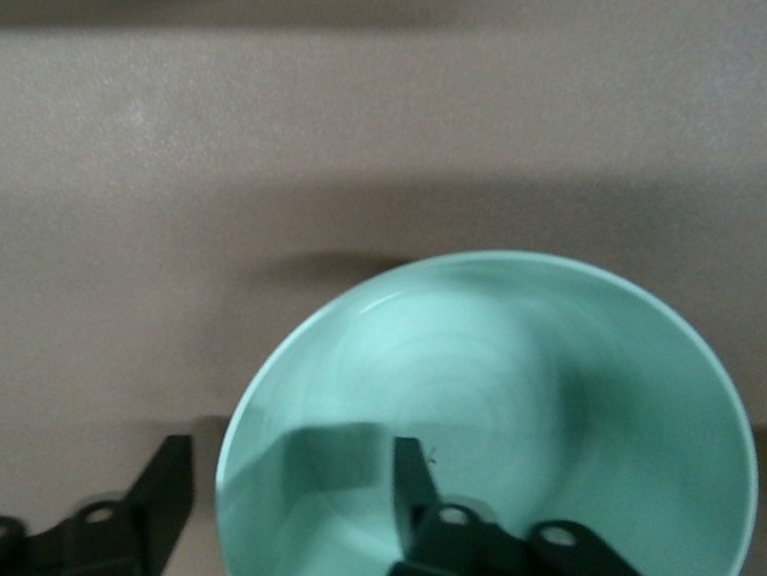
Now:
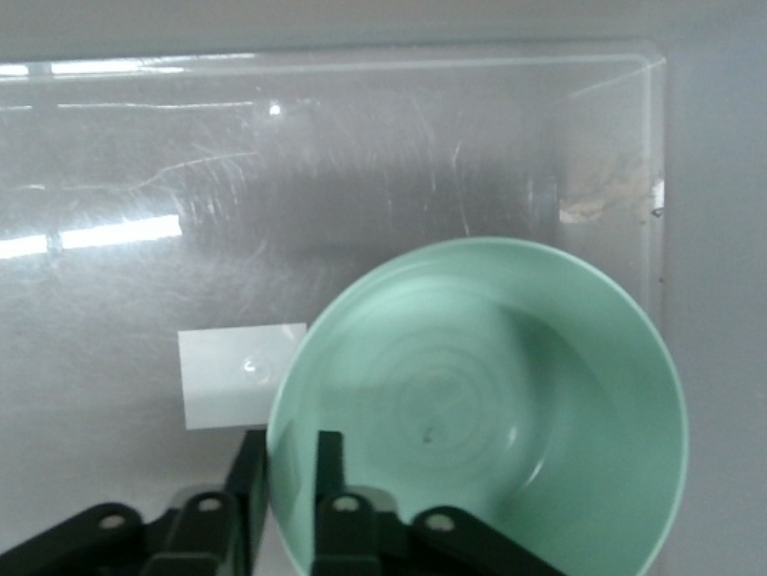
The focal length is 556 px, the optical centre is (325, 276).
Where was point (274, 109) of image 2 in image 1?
out of view
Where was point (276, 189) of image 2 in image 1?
out of view
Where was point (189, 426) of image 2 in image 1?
out of view
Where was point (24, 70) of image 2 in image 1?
out of view
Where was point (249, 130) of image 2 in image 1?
out of view
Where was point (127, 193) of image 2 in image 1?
out of view
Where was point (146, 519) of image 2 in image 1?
on the gripper
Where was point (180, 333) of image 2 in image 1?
out of view
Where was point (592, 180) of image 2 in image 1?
out of view
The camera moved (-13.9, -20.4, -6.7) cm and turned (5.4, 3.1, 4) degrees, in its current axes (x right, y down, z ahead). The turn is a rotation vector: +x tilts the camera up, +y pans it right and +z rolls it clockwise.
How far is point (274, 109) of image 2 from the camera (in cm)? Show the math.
Match in image 1: out of view, so can't triangulate
Estimated depth ≈ 18.7 cm
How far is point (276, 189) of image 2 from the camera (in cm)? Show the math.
Match in image 1: out of view, so can't triangulate
Estimated depth ≈ 19.0 cm
